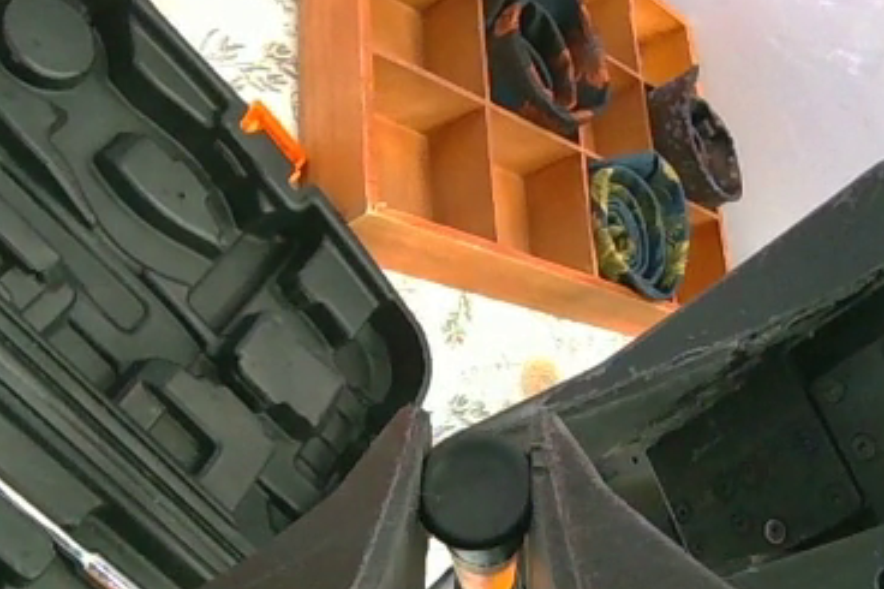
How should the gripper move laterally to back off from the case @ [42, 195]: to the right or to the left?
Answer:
right
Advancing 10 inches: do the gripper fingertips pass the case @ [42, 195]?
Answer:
yes
